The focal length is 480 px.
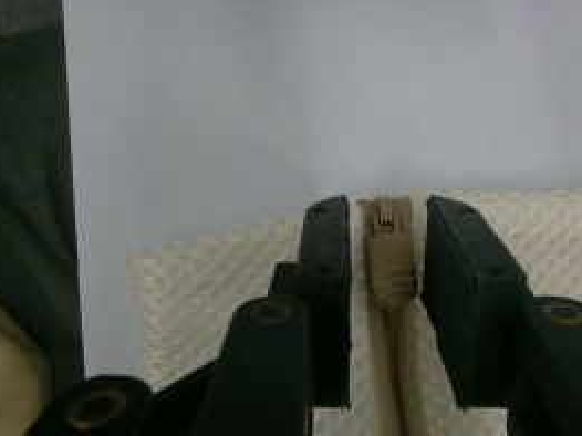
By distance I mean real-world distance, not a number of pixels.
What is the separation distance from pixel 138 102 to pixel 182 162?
0.069ft

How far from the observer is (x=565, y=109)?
4.91 inches

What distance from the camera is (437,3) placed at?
13.1 cm

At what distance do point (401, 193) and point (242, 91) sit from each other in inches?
2.05

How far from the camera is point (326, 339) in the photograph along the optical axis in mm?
72

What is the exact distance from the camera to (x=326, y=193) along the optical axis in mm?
130

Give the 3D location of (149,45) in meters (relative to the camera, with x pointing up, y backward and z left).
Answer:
(0.049, -0.139, 0.039)

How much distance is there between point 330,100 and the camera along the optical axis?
0.432 ft

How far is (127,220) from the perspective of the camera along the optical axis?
0.14 m

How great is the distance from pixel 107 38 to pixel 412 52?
0.09 meters

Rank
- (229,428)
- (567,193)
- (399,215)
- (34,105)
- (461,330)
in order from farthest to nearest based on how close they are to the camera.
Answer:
(34,105) → (567,193) → (399,215) → (461,330) → (229,428)

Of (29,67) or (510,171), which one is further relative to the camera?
(29,67)

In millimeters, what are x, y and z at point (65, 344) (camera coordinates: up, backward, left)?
(-56, -228, 100)

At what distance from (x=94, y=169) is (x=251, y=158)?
0.04 meters

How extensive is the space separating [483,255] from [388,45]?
0.08 meters

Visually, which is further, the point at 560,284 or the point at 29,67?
the point at 29,67

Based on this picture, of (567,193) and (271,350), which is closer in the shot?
(271,350)

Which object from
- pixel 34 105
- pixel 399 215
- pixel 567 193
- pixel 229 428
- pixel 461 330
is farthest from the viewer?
pixel 34 105

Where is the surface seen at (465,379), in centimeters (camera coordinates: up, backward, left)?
(-2.5, -7.2, -2.7)

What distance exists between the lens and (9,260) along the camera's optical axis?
22.3 cm

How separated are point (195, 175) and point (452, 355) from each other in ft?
0.28

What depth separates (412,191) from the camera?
12.7 centimetres

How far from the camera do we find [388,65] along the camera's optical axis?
131 mm
